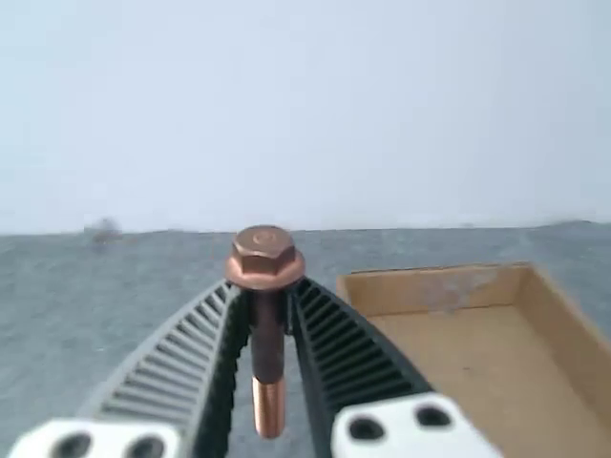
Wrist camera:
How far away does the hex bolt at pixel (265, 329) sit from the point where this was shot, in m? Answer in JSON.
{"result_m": 0.124}

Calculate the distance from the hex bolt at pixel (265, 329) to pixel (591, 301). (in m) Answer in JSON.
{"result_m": 0.343}

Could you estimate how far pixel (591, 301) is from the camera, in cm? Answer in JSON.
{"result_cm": 35.8}

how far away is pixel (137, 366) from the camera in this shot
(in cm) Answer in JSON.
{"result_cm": 9.0}

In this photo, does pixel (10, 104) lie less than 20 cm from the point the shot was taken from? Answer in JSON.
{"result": false}

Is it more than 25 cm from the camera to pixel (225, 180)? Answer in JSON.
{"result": true}

